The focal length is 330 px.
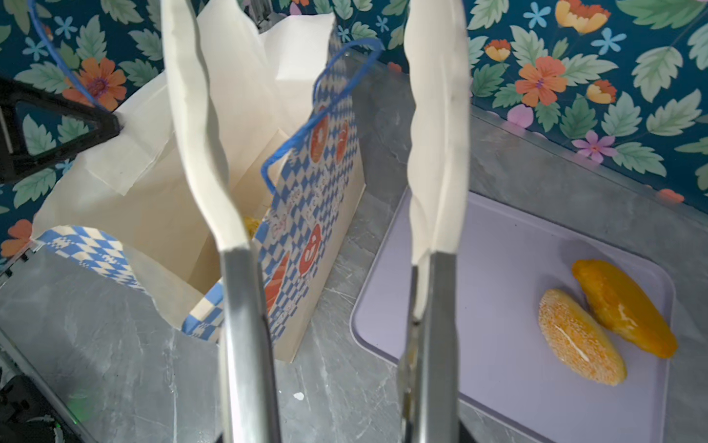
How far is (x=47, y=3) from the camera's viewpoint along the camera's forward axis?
0.456 m

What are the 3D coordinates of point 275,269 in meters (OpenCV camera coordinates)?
(-0.061, 0.035, 0.256)

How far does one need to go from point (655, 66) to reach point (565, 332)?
33.7cm

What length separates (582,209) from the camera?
1.690 feet

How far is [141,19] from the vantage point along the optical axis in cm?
56.7

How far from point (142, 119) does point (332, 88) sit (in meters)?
0.172

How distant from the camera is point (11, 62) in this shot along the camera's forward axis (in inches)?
17.82

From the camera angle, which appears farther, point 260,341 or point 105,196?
point 105,196

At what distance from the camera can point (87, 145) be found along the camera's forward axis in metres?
0.249

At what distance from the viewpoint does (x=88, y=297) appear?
0.481 metres

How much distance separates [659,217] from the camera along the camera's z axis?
50.7cm

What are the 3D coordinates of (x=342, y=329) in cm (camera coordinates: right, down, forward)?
(-1.5, 14.0, 45.4)

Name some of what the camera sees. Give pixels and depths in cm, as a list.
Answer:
- smooth long roll [624,308]: 39.8 cm
- lilac tray [511,273]: 47.6 cm
- seeded loaf [582,339]: 38.3 cm

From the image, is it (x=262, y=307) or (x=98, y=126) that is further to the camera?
(x=98, y=126)

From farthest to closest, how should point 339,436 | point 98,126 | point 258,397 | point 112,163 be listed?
point 339,436 → point 112,163 → point 98,126 → point 258,397

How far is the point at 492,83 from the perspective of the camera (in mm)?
575

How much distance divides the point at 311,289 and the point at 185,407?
0.228m

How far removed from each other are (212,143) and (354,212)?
1.476 ft
